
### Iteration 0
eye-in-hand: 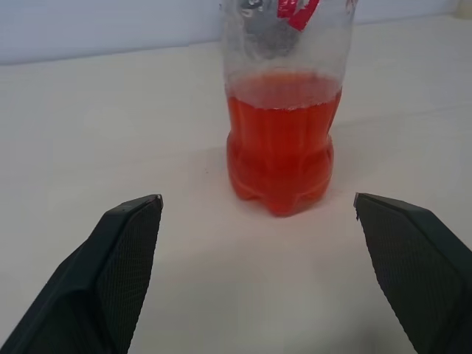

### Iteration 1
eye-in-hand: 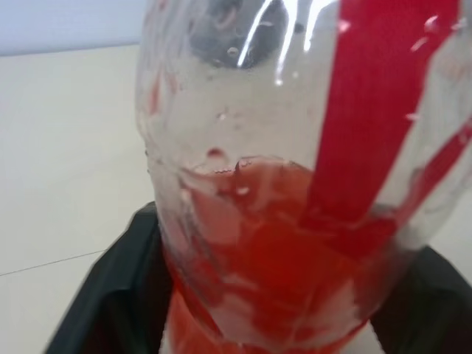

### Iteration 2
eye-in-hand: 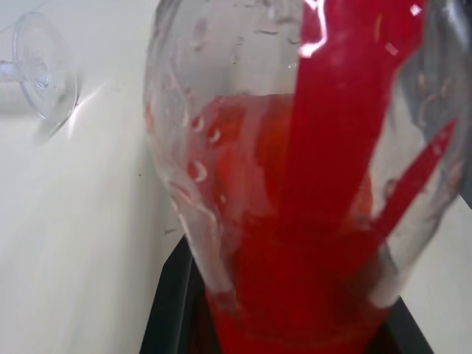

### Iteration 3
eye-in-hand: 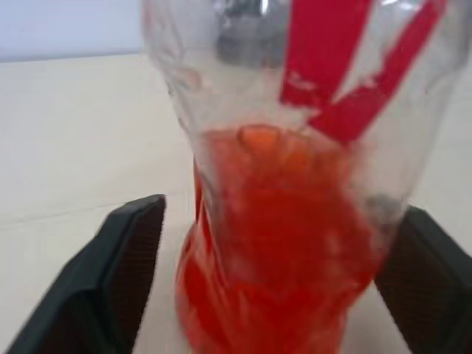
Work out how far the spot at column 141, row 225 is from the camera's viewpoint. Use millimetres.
76 millimetres
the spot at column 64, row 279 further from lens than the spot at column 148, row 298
no
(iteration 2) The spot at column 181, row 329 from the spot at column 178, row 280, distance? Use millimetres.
12 millimetres
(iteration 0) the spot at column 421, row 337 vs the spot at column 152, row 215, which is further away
the spot at column 152, row 215
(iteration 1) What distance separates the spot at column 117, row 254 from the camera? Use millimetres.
61 millimetres
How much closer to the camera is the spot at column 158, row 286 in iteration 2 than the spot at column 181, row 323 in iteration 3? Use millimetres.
31 millimetres
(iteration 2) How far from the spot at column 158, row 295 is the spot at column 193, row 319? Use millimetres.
9 millimetres
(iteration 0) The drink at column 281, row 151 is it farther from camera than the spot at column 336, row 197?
no
